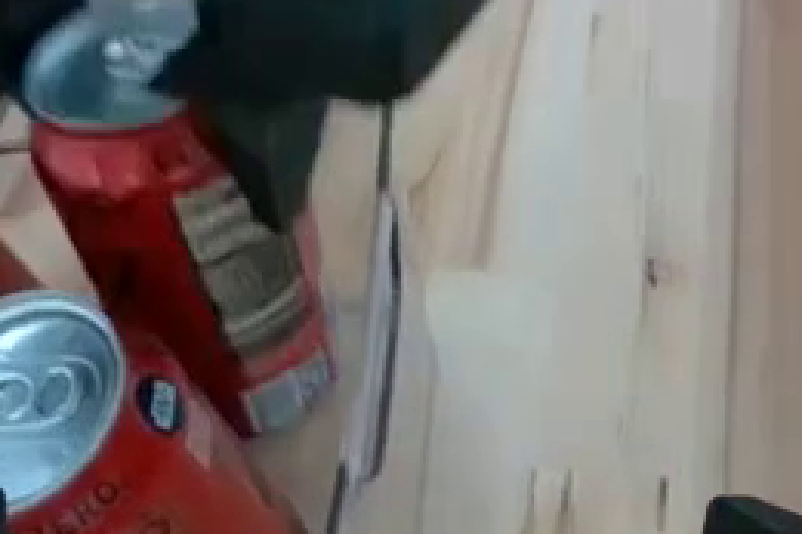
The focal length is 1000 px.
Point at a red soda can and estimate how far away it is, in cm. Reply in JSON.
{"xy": [205, 276], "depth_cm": 25.1}
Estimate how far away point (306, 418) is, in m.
0.332
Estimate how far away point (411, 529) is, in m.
0.302
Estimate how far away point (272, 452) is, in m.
0.330
